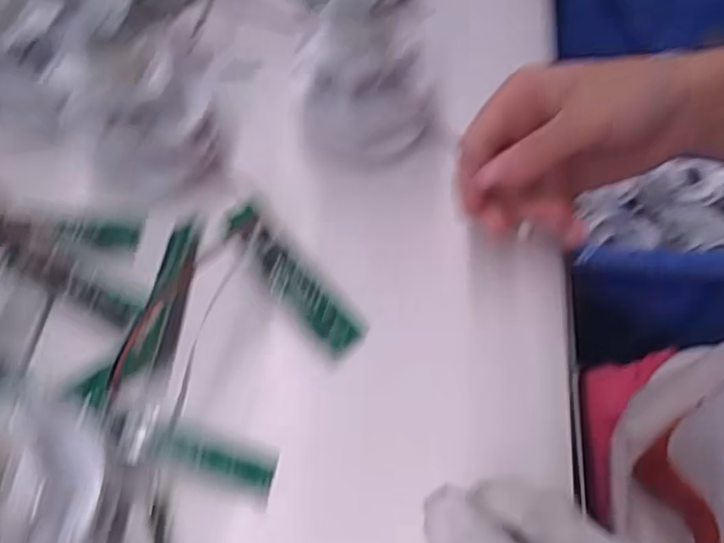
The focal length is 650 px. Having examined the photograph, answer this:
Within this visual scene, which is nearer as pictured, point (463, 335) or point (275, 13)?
point (463, 335)

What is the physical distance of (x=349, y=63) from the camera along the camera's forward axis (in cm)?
30.8

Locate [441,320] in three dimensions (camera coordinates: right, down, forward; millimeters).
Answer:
(35, 22, 292)

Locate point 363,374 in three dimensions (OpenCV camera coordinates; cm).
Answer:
(0.1, 4.5, 28.5)

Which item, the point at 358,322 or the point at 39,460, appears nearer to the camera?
the point at 39,460

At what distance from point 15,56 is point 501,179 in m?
0.26

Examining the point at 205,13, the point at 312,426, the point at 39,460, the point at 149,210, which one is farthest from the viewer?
the point at 205,13

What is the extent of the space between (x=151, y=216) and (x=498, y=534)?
238 millimetres

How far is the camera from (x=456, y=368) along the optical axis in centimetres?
28.6

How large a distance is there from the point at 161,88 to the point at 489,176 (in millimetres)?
155

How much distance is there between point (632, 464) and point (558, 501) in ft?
0.73

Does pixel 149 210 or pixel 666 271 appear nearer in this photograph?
pixel 149 210

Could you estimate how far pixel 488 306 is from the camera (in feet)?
0.95

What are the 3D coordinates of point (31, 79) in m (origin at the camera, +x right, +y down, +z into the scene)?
(-0.175, -0.101, 0.346)

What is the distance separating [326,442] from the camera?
0.893 feet

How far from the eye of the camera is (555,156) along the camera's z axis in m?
0.28

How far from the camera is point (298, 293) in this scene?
29.7 cm

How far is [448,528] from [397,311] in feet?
0.43

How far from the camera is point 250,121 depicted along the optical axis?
0.39m

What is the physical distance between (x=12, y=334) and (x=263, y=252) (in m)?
0.12

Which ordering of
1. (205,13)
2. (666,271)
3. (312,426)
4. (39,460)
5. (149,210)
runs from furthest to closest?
(666,271) → (205,13) → (149,210) → (312,426) → (39,460)

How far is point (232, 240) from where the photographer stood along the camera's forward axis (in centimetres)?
30.1

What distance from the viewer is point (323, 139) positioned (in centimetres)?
32.9
